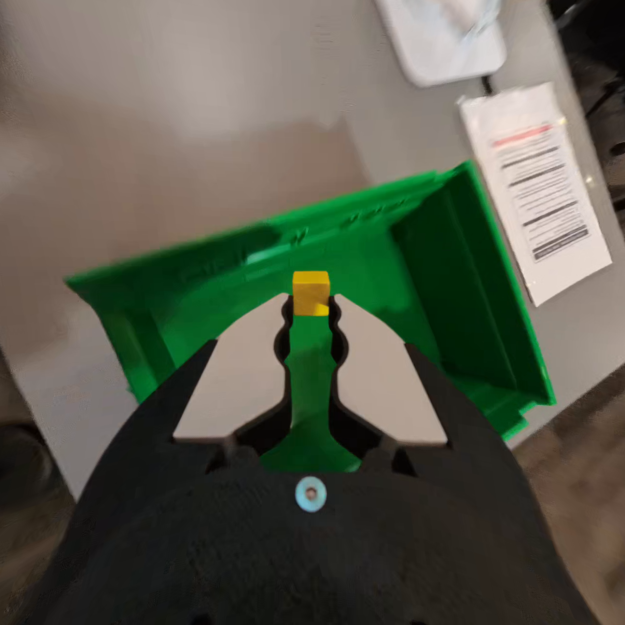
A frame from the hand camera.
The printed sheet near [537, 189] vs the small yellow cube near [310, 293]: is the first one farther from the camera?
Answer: Yes.
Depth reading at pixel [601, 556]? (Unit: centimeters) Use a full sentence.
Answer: The distance between the lens and pixel [601, 556] is 137.0 centimeters.
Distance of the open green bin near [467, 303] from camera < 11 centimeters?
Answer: No.
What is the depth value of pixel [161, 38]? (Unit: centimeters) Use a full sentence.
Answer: Pixel [161, 38] appears at a camera distance of 24.6 centimeters.
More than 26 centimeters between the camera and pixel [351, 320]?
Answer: No.
